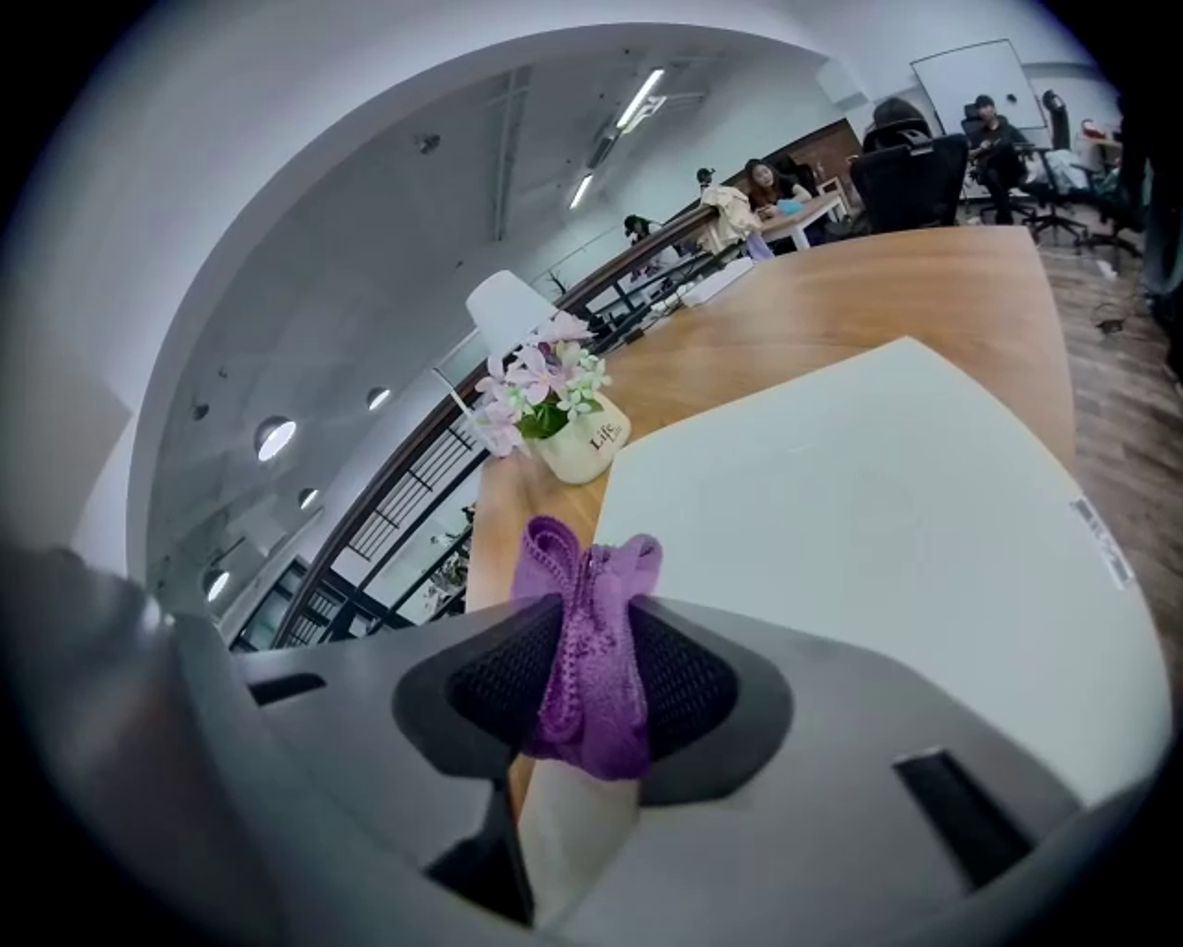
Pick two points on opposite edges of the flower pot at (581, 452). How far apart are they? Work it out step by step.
Actual span ~ 12.2 cm
Edges: (549, 467), (624, 417)
Span in the image = sqrt((624 - 549)**2 + (467 - 417)**2) = 90 px
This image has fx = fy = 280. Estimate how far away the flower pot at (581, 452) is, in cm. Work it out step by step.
Depth = focal length * actual span / span in the image = 280 * 12.2 / 90 = 38.0 cm
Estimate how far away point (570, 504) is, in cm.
36.0
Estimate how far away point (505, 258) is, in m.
4.682
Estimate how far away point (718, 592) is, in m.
0.110
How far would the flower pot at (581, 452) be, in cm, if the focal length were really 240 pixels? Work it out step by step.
Depth = focal length * actual span / span in the image = 240 * 12.2 / 90 = 32.5 cm
